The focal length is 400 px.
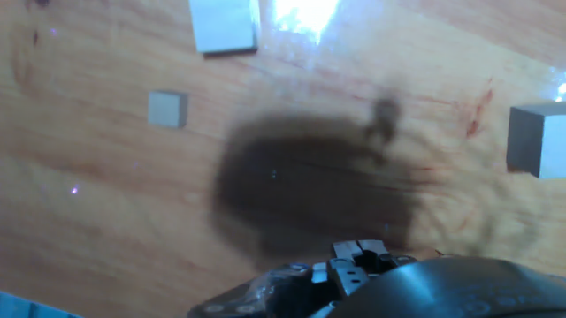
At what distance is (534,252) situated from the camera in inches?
17.57

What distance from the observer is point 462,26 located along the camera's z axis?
38.6 centimetres

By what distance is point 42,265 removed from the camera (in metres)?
0.455

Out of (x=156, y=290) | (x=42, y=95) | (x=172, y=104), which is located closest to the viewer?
(x=172, y=104)

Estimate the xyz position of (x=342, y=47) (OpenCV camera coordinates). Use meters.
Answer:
(0.053, -0.112, 0.392)

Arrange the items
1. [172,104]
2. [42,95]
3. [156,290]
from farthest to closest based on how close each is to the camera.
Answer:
[156,290] → [42,95] → [172,104]

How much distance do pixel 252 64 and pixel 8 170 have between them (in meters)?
0.286

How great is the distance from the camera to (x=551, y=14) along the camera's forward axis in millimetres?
383

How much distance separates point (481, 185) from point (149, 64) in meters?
0.365

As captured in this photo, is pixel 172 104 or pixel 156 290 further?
pixel 156 290

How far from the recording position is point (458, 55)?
0.393m

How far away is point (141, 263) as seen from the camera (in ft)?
1.486

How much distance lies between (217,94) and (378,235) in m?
0.231

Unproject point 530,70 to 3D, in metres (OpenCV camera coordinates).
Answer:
(0.238, -0.090, 0.397)

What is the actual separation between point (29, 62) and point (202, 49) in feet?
0.621

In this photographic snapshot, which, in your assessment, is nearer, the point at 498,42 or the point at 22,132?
the point at 498,42

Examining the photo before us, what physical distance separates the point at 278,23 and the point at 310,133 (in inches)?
4.45

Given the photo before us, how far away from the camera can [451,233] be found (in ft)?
1.448

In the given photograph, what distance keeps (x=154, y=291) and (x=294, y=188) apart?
203 millimetres

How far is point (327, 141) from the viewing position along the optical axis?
416mm

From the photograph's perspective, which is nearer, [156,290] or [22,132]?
[22,132]

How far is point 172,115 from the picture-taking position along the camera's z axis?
380 mm

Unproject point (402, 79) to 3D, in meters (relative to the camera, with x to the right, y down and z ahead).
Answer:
(0.113, -0.082, 0.399)
